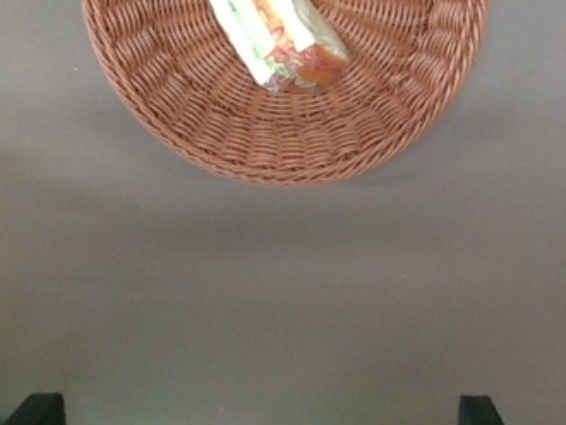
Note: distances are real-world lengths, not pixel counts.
point [189, 59] ↔ point [558, 256] distance: 36.4 centimeters
depth of point [522, 263]: 59.0 centimeters
point [43, 165] ↔ point [112, 395] distance: 24.7 centimeters
camera distance difference point [30, 381] vs point [189, 59]: 15.2 centimeters
point [30, 381] to point [66, 261] dist: 14.8 centimeters
depth at point [558, 256]: 58.4 centimeters
